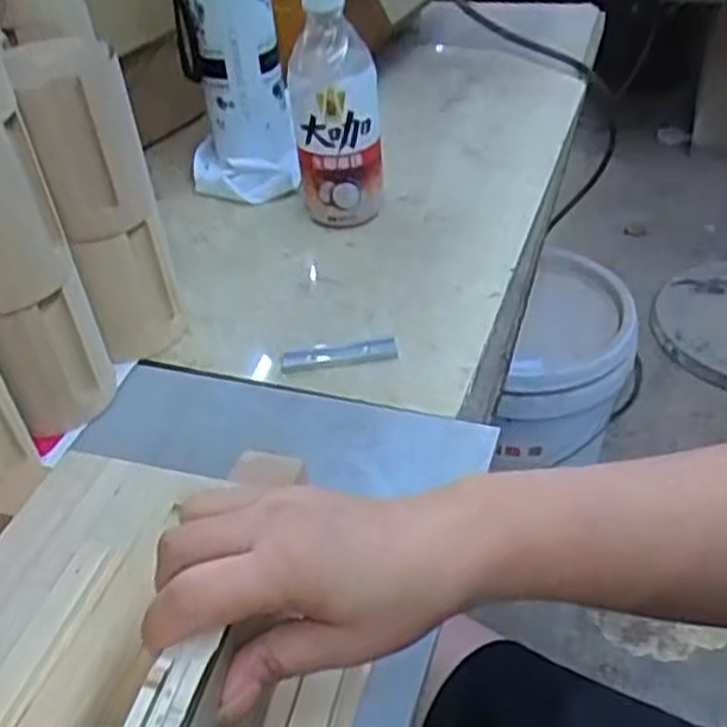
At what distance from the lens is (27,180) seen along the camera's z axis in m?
0.460

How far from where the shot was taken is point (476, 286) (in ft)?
2.017

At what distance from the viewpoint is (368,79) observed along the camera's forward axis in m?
0.627

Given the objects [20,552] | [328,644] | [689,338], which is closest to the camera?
[328,644]

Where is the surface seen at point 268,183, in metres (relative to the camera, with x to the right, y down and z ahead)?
(-0.083, -0.157, 0.725)

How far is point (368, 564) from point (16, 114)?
0.320m

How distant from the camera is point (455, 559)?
283 mm

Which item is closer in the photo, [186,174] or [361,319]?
[361,319]

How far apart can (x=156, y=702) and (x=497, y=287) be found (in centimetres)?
41.8

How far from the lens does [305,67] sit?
2.005ft

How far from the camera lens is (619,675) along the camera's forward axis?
1.641 ft

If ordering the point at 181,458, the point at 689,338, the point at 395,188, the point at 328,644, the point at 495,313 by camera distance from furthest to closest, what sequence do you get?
the point at 689,338, the point at 395,188, the point at 495,313, the point at 181,458, the point at 328,644

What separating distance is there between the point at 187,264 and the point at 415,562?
0.449 m

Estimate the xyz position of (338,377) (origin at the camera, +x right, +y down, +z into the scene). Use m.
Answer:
(-0.017, 0.010, 0.546)

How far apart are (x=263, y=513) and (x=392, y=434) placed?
0.223m

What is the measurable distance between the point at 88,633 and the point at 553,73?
2.434 ft

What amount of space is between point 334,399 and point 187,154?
0.378 meters

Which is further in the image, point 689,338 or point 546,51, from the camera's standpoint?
point 689,338

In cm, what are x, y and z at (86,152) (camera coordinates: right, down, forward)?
(-16.3, -12.4, 49.0)

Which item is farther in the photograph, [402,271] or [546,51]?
[546,51]

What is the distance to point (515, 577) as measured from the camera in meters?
0.291

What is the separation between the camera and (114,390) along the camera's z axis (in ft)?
1.841

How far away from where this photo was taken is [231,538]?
288 mm
